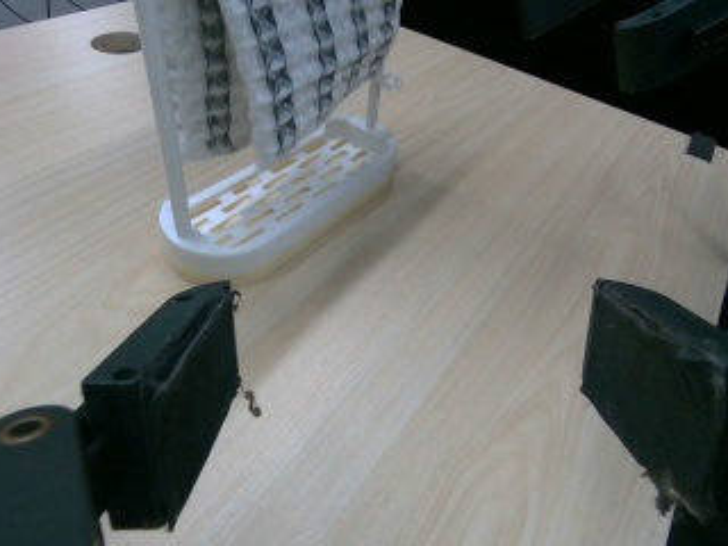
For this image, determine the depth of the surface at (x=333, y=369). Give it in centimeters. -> 22.7 cm
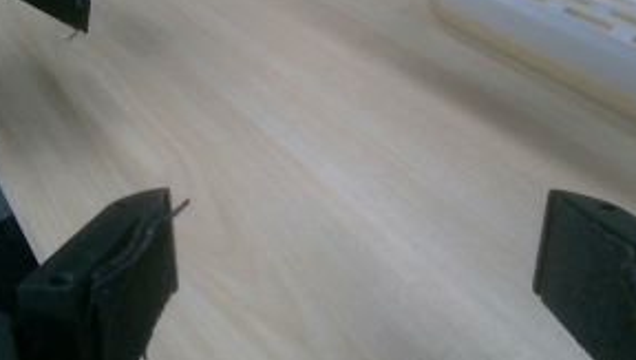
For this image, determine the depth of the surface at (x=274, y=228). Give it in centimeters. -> 18.1 cm
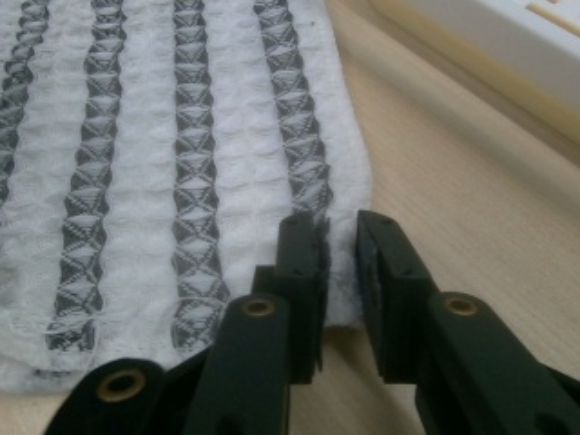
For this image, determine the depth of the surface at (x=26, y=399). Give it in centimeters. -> 8.7 cm
